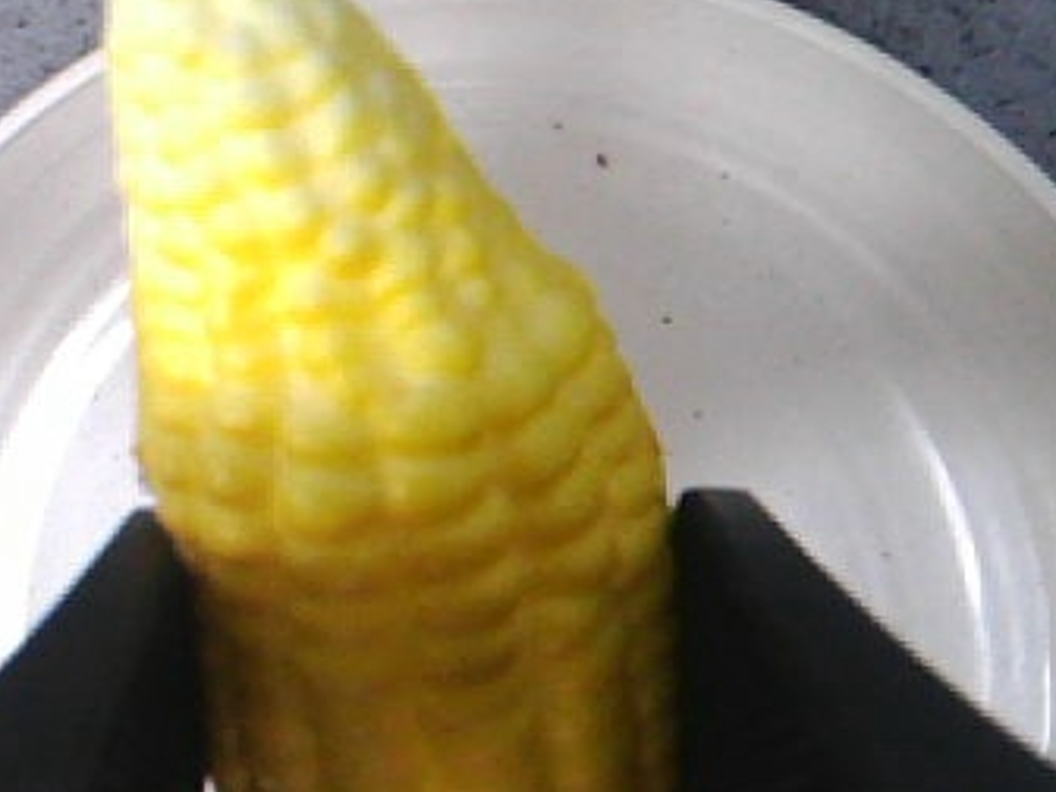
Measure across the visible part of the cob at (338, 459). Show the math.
Physical size ≈ 3.5 cm
Edge pixels: (149, 482), (648, 423)
Apparent size = sqrt((648 - 149)^2 + (482 - 423)^2) = 502 px
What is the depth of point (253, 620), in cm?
10.4
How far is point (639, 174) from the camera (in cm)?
21.2
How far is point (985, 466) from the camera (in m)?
0.207
